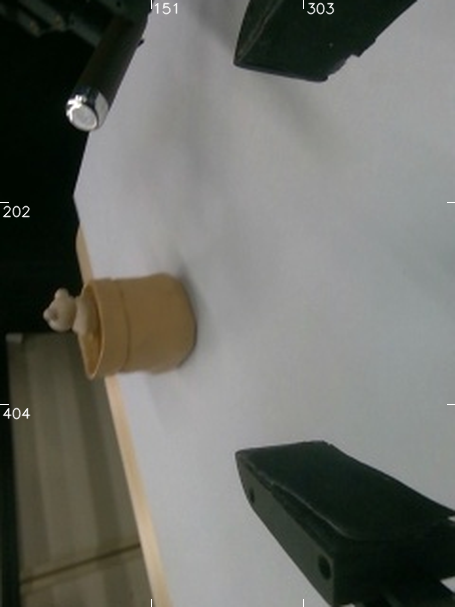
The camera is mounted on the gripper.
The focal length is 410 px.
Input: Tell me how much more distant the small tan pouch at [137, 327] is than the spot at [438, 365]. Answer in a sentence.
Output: The depth offset of the small tan pouch at [137, 327] relative to the spot at [438, 365] is 136 mm.
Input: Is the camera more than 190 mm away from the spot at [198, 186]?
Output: Yes.
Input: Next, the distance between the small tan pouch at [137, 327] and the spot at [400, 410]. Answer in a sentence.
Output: The estimated distance from the spot at [400, 410] to the small tan pouch at [137, 327] is 192 mm.
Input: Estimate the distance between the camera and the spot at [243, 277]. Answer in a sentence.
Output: The depth of the spot at [243, 277] is 284 mm.
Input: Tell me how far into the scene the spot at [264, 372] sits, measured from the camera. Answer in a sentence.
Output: The spot at [264, 372] appears at a camera distance of 262 mm.
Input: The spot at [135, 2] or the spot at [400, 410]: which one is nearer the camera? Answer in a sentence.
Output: Weighing the spot at [135, 2] against the spot at [400, 410] for camera distance, the nearer is the spot at [400, 410].
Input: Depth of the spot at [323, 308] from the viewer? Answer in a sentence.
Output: The range from the camera to the spot at [323, 308] is 223 mm.
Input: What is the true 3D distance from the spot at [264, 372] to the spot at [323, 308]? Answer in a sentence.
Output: The estimated distance from the spot at [323, 308] to the spot at [264, 372] is 64 mm.
